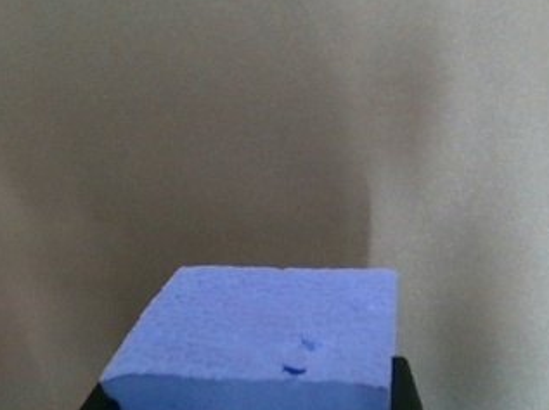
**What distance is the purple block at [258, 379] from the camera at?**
approx. 13.0 cm

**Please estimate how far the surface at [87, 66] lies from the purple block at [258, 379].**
approx. 11.2 cm

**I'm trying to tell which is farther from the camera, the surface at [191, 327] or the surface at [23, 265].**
the surface at [23, 265]

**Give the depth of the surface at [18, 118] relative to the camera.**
approx. 20.4 cm

